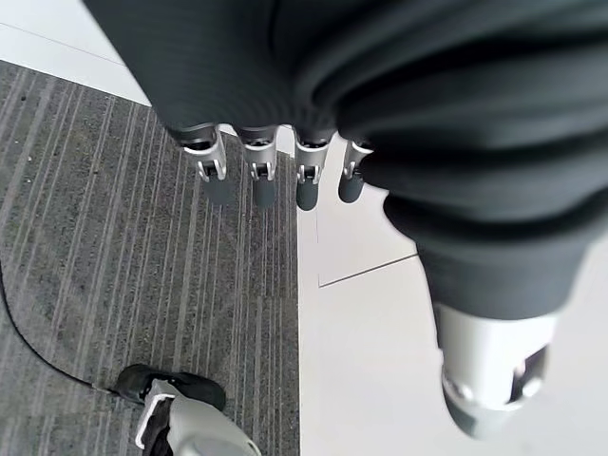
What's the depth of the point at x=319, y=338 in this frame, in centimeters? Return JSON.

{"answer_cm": 68.8}

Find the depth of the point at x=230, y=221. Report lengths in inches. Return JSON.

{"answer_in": 26.3}

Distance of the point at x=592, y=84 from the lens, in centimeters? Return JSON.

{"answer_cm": 4.3}

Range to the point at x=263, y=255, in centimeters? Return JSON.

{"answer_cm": 68.3}

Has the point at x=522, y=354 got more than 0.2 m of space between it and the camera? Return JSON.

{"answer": false}

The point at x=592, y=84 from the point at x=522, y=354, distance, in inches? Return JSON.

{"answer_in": 2.7}

